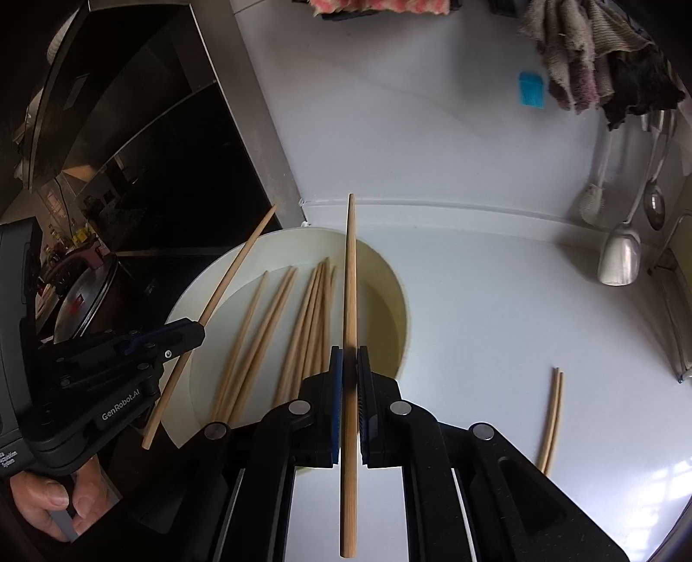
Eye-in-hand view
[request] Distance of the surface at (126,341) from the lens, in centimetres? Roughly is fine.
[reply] 13 cm from the camera.
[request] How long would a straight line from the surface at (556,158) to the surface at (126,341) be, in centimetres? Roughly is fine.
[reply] Best guess: 49 cm.
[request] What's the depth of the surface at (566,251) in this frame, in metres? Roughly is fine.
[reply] The depth is 0.31 m.
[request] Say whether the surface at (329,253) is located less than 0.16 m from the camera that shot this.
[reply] No.
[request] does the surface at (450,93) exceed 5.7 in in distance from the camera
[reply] Yes.
